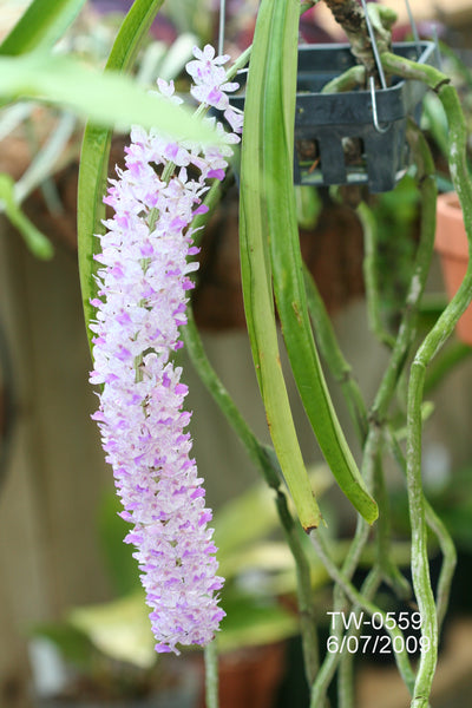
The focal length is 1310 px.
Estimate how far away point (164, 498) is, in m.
0.720
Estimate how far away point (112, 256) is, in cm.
70.6
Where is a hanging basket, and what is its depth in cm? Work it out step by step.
Pixel: (352, 119)
Endpoints: (302, 183), (420, 41)
Apparent size = sqrt((420 - 302)**2 + (183 - 41)**2) = 185 px
True size ~ 11.7 cm
Distance from the camera = focal length * true size / apparent size = 1310 * 11.7 / 185 = 82.8 cm
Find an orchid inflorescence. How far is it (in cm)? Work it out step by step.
Pixel: (148, 361)
Endpoints: (162, 83), (162, 649)
Apparent size = 649 - 83 = 566 px
True size ~ 30.8 cm
Distance from the camera = focal length * true size / apparent size = 1310 * 30.8 / 566 = 71.3 cm
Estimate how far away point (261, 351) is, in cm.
70.0
